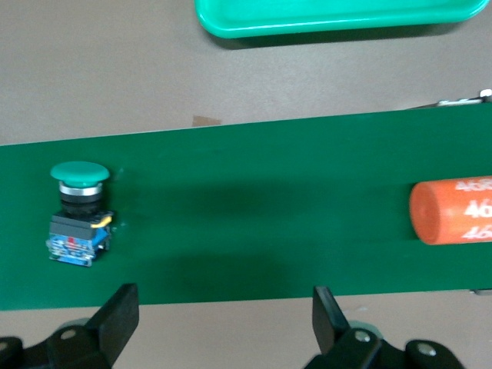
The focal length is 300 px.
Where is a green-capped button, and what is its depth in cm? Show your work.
Position in the image: (78, 174)
Endpoints: (51, 174), (108, 174)
Apparent span = 108 - 51 = 57 px
Actual span ~ 4.2 cm
Depth = focal length * actual span / apparent span = 300 * 4.2 / 57 = 22.1 cm
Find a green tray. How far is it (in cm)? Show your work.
Position in the image: (226, 18)
Endpoints: (199, 19), (467, 19)
Apparent span = 467 - 199 = 268 px
Actual span ~ 22.9 cm
Depth = focal length * actual span / apparent span = 300 * 22.9 / 268 = 25.6 cm
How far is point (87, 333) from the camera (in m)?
0.109
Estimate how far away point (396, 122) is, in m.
0.224
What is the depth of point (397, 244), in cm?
24.0
